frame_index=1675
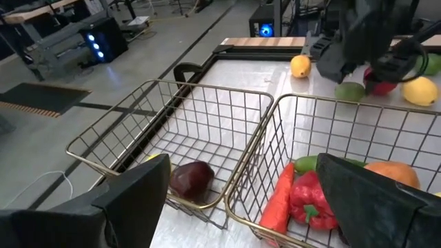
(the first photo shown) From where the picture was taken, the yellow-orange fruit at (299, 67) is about 59.6 cm away.
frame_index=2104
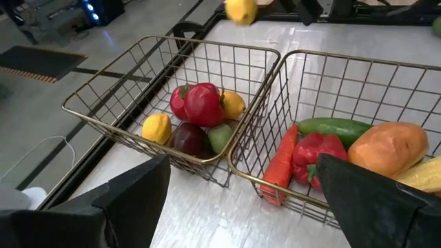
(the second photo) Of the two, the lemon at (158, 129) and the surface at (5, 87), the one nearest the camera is the lemon at (158, 129).
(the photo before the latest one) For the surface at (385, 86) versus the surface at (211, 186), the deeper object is the surface at (385, 86).
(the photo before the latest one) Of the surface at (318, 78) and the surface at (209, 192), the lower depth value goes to the surface at (209, 192).
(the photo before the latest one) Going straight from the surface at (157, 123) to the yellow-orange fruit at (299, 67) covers 39.9 cm.
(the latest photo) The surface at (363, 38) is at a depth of 54.4 cm.
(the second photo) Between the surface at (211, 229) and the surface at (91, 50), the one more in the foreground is the surface at (211, 229).
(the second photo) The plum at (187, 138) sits 34.4 cm from the camera.
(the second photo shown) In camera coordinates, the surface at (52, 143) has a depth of 175.3 cm.
